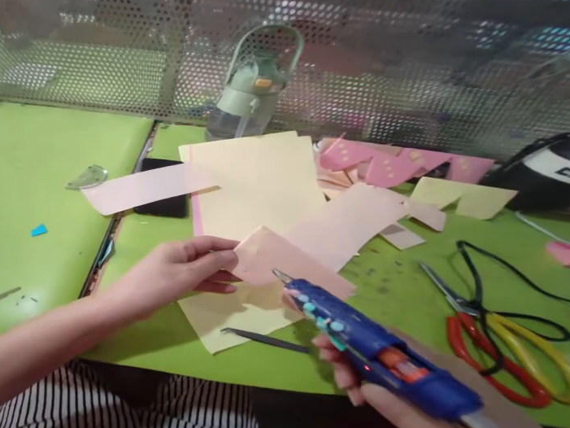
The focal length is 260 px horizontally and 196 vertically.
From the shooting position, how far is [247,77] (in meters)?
0.450

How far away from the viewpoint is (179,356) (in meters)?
0.218

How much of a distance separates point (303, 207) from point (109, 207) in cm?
29.5

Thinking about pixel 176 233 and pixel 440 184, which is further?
pixel 440 184

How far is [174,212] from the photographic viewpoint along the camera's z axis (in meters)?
0.348

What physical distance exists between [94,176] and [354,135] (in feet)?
1.898

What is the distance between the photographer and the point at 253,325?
27.6 centimetres

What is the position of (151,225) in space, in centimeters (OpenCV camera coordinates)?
(-16.3, 1.7, 31.5)

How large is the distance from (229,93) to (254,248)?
1.251 feet

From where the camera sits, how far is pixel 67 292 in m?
0.197

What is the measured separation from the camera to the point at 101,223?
278mm

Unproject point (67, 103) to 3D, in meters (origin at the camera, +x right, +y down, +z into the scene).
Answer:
(-0.427, -0.329, 0.441)

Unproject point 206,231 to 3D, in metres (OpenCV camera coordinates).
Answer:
(-0.094, 0.030, 0.348)

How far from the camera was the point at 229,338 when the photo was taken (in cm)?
25.4

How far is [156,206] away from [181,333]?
216 millimetres

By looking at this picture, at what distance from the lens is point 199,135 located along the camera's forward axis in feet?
1.763

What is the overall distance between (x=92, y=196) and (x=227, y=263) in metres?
0.237

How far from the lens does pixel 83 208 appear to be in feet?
0.908

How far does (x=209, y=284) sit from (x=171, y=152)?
1.160ft
